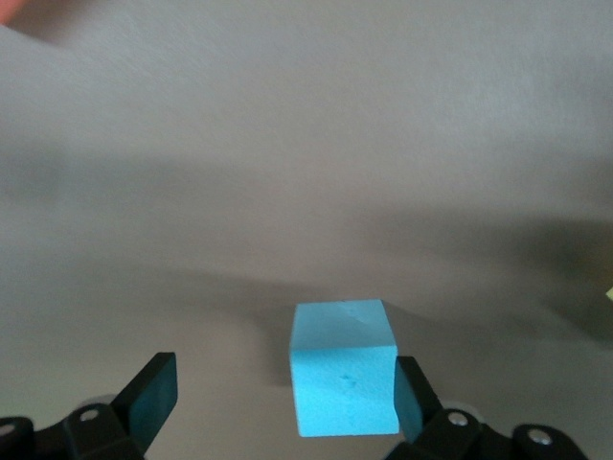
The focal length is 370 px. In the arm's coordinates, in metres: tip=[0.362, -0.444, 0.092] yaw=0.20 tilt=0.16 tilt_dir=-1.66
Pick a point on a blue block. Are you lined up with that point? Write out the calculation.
Blue block: pixel (343, 350)
Going straight down, the gripper lands at: (300, 290)
Offset right in the picture ≈ 0.026 m
Offset up in the picture ≈ -0.010 m
Picture right, in the arm's axes = (cos(yaw), sin(yaw)) = (cos(0.20), sin(0.20)) = (0.980, 0.199)
Picture up, in the arm's axes = (-sin(yaw), cos(yaw)) = (-0.199, 0.980)
Move = offset right × picture right + offset up × picture up = 0.026 × (0.980, 0.199) + (-0.010) × (-0.199, 0.980) = (0.027, -0.005) m
New position = tip + move = (0.362, -0.444) + (0.027, -0.005) = (0.389, -0.449) m
Distance to move = √(0.027² + (-0.005)²) = 0.027 m
Lined up (within 0.02 m)? 0.027 ≥ 0.02, so no
